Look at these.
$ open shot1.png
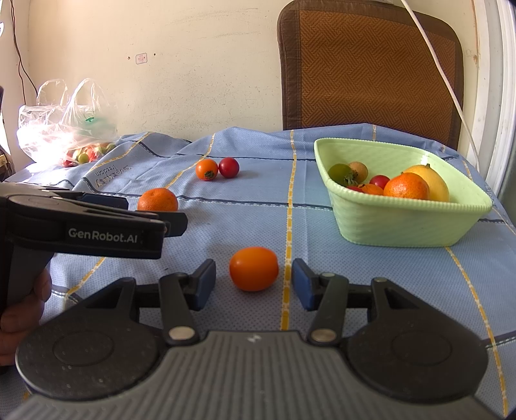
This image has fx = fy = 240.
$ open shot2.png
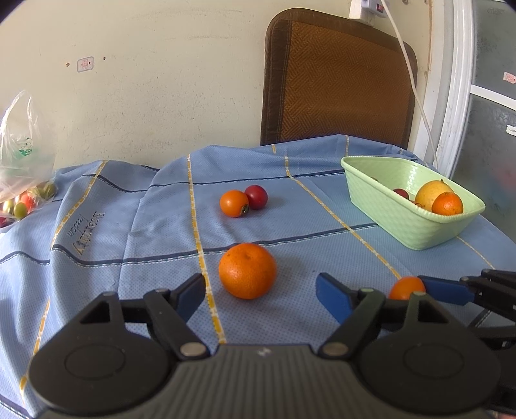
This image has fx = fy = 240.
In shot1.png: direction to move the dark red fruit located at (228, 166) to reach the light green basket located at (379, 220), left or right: right
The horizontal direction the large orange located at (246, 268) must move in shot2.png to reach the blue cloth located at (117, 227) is left.
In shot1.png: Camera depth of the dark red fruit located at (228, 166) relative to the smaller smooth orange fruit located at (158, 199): farther.
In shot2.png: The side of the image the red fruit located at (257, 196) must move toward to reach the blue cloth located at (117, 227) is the left.
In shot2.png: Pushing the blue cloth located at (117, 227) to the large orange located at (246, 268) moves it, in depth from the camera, closer
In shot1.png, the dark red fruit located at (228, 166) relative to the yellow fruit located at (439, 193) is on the left.
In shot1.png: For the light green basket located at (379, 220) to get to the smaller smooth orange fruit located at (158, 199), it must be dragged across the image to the left.
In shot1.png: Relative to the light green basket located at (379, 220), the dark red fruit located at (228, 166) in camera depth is farther.
